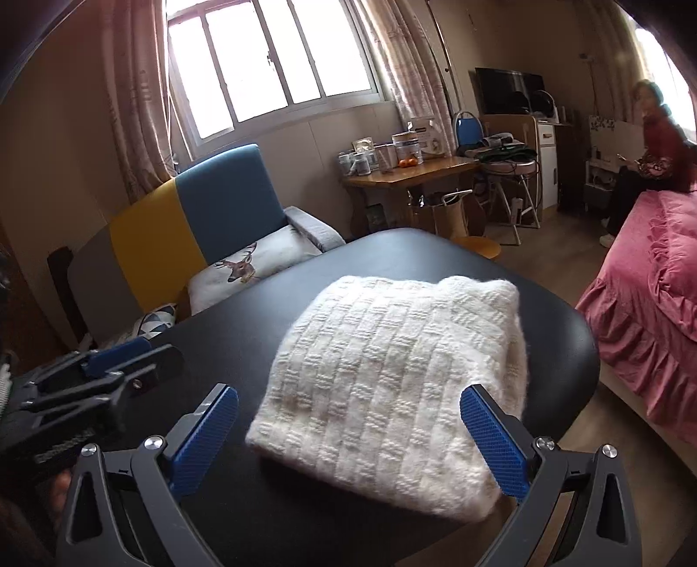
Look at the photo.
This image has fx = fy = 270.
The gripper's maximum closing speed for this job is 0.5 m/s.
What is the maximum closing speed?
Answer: 0.5 m/s
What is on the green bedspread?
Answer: The bedspread is pink, not green, and a person is sitting on it.
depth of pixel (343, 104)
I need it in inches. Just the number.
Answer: 45.1
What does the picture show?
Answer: A gripper with blue pads is in front of a folded white knitted item on a black surface, in a room with a sofa, a window, a wooden table and a person on a pink bed.
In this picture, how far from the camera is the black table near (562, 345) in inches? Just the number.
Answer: 9.8
